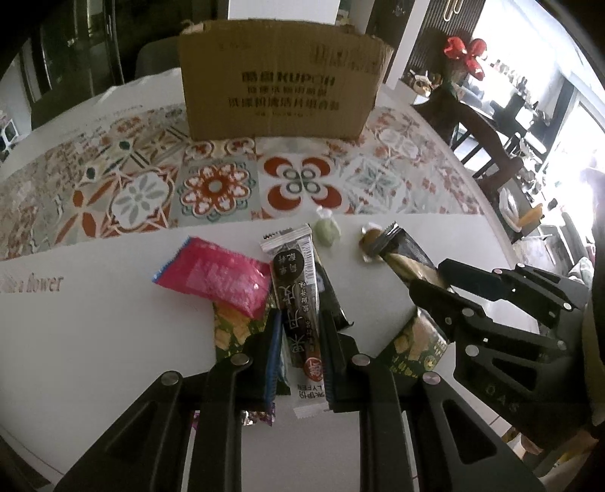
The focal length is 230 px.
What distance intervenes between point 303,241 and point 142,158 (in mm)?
266

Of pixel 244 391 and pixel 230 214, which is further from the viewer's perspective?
pixel 230 214

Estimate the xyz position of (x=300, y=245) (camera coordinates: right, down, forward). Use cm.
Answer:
(0.1, -0.6, 12.1)

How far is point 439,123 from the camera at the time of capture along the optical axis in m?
0.527

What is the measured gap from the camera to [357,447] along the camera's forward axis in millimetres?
126

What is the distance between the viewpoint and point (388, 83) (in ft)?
6.439

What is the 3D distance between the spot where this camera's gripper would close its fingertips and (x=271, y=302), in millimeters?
40

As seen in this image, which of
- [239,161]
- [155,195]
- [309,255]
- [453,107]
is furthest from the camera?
[453,107]

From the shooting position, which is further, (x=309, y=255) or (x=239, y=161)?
(x=239, y=161)

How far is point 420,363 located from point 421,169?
0.269 m

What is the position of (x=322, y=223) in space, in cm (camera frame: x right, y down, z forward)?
(2.0, -3.0, 20.3)

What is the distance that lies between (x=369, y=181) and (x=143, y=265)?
0.253 meters

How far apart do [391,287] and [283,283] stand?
0.393 ft

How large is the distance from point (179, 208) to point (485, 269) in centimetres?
35.8

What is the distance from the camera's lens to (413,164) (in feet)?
0.965

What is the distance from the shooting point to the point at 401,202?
0.812ft

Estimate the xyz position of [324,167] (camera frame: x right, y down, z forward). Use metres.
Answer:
(0.028, -0.105, 0.256)

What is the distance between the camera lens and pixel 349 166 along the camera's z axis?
0.263 m

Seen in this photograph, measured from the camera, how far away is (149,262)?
17.3 centimetres

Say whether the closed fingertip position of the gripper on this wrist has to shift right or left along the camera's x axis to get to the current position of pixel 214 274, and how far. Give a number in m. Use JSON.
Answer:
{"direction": "left", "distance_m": 0.058}

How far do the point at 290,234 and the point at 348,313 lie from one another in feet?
0.294

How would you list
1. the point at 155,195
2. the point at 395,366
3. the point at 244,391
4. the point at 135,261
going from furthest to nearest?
the point at 155,195, the point at 135,261, the point at 395,366, the point at 244,391

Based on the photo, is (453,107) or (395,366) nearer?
(395,366)

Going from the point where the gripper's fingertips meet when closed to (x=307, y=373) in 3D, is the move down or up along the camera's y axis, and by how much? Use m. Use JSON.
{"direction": "down", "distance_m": 0.021}

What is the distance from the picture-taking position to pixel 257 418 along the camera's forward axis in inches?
4.78

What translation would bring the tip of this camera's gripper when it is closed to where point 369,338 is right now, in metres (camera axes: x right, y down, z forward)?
(0.055, 0.029, 0.039)

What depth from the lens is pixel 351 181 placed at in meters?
0.250
